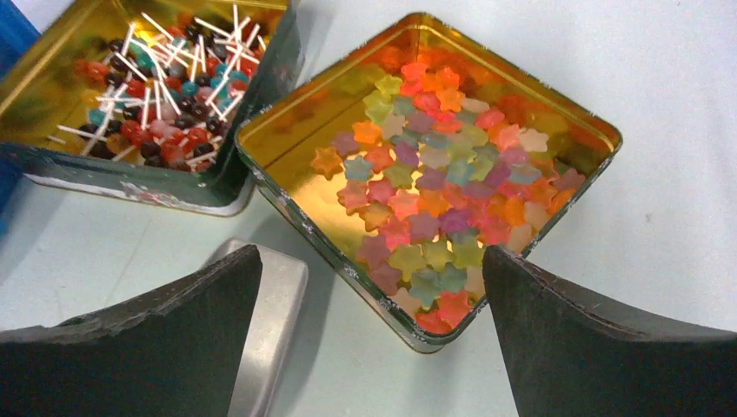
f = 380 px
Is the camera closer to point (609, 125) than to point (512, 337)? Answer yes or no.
no

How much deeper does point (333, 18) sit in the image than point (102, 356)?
Around 29.3 cm, I think.

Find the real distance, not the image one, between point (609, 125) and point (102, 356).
Estimated: 25.8 cm.

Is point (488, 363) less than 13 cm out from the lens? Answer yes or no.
no

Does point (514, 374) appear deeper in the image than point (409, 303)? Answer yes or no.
no

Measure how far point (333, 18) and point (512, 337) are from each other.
It's about 33.7 cm.

